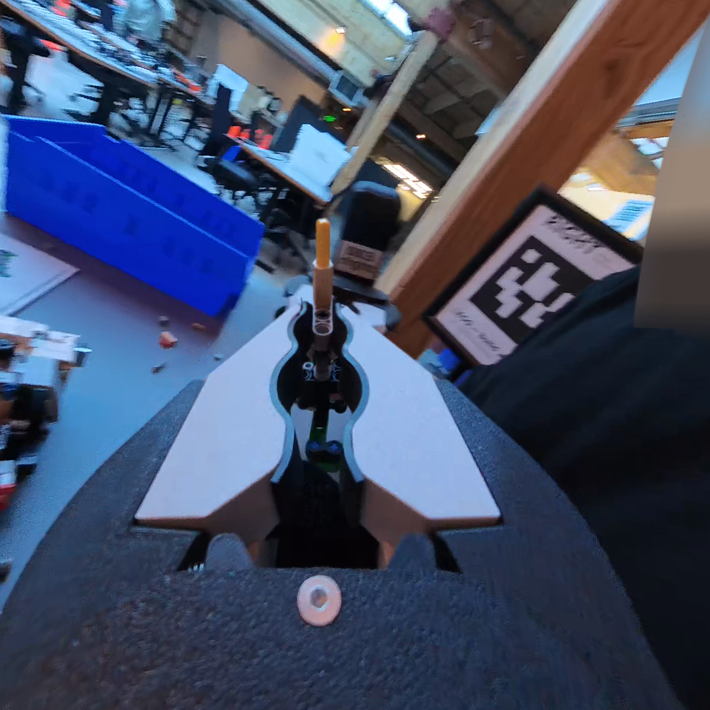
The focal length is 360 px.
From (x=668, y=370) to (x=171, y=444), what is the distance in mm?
322

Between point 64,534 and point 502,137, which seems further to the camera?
point 502,137

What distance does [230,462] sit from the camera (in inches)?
2.85

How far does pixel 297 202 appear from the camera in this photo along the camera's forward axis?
3428 millimetres

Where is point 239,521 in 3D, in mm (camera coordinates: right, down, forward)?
(-21, 30, 65)

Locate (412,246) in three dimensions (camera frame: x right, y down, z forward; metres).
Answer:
(0.144, -0.279, 0.940)

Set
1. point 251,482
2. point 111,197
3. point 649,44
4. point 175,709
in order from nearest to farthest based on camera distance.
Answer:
1. point 175,709
2. point 251,482
3. point 111,197
4. point 649,44

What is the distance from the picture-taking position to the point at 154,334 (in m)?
0.380

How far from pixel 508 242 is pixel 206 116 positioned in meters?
5.402

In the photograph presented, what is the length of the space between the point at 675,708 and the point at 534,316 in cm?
66.7

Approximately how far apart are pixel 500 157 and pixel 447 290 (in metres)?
0.305

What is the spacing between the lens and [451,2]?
429.7 cm

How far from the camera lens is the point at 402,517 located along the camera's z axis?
6.8cm

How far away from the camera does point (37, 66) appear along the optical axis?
11.885 ft

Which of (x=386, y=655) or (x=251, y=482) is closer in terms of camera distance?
(x=386, y=655)

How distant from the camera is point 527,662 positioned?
4.7 centimetres

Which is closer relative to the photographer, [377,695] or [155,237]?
[377,695]

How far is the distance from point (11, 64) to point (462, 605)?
401.9cm

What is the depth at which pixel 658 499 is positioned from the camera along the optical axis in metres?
0.240

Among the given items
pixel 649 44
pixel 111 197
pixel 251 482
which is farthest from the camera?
pixel 649 44

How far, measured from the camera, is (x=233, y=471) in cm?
7.1

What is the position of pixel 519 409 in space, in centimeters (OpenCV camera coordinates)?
(14.3, 4.8, 33.5)

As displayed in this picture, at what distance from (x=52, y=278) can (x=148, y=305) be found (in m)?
0.095
